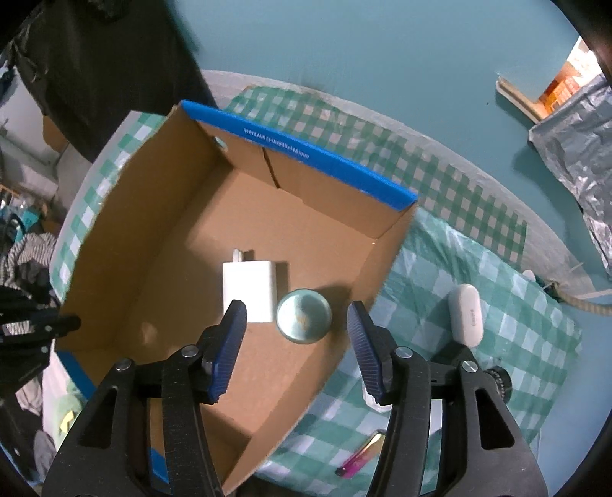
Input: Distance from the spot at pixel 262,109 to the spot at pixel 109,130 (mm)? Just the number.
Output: 554
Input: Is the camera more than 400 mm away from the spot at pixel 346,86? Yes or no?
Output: Yes
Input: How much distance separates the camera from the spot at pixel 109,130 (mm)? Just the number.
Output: 542
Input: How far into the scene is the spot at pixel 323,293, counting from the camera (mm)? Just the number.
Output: 239
